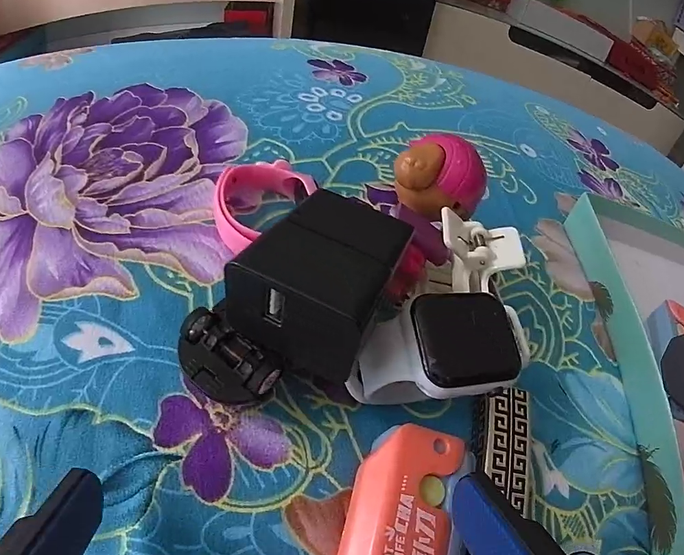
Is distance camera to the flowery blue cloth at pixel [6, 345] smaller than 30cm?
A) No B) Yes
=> B
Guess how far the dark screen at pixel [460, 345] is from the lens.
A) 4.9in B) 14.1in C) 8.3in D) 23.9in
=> A
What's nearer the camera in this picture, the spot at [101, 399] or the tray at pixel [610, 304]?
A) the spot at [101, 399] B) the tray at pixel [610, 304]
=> A
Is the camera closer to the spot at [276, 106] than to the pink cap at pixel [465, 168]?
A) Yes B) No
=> B
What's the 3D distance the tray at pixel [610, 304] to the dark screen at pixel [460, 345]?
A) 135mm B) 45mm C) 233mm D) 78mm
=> A
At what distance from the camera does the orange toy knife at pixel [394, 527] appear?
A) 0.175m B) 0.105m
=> B
